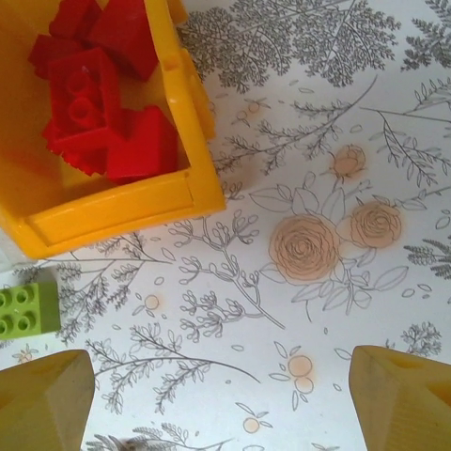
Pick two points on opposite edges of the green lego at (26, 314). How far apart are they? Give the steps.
Real size ≈ 3.0 cm
Opposite edges: (22, 286), (30, 335)
Size in pixels = sqrt((30 - 22)^2 + (335 - 286)^2) = 50 px
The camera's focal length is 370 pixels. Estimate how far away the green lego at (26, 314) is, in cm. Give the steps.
Distance = focal length * real size / size in pixels = 370 * 3.0 / 50 = 22.2 cm
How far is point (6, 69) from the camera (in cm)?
21.9
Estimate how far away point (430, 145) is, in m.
0.204
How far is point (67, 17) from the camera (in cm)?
23.2
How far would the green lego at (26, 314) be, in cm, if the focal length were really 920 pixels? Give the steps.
Distance = focal length * real size / size in pixels = 920 * 3.0 / 50 = 55.2 cm
